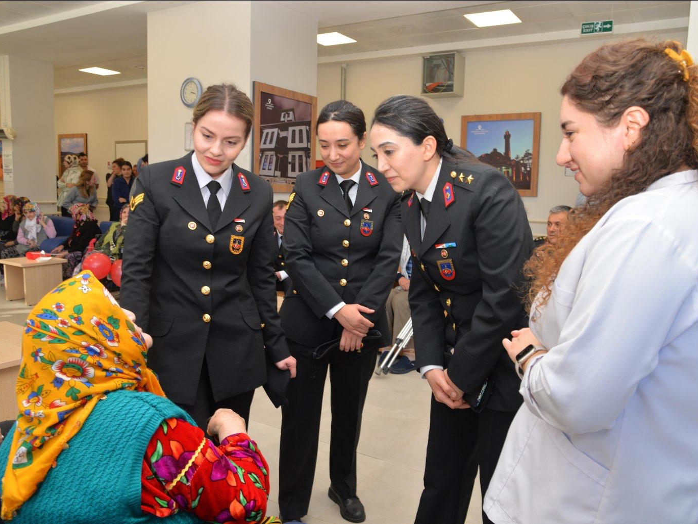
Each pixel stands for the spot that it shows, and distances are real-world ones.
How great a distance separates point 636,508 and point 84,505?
971 millimetres

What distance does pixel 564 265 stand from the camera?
3.43 ft

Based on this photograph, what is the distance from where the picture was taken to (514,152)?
8163 mm

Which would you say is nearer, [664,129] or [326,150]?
[664,129]

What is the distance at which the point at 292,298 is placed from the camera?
7.68 ft

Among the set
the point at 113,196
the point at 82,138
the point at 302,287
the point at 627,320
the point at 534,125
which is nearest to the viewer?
the point at 627,320

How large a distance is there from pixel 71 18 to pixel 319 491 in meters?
6.98

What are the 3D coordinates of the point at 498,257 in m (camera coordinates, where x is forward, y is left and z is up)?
(1.58, -0.42, 0.01)

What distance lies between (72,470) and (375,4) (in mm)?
6128

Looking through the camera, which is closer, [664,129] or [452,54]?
[664,129]

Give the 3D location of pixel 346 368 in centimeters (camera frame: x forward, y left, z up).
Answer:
(233, 1, -44)

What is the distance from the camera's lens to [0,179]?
1420cm

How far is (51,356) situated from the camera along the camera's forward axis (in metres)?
1.04

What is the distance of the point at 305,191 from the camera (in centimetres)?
229

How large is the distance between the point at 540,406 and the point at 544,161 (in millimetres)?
7555

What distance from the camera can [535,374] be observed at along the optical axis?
1.02 m

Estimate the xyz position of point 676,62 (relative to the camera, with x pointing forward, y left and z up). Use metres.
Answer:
(0.97, -0.56, 0.34)

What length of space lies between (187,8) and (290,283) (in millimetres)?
5197

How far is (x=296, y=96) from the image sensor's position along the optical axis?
6.56 meters

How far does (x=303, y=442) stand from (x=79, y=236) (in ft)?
20.9

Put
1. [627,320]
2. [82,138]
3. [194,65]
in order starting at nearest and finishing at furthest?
[627,320] < [194,65] < [82,138]

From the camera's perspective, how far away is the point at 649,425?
37.5 inches

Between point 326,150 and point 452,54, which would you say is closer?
point 326,150
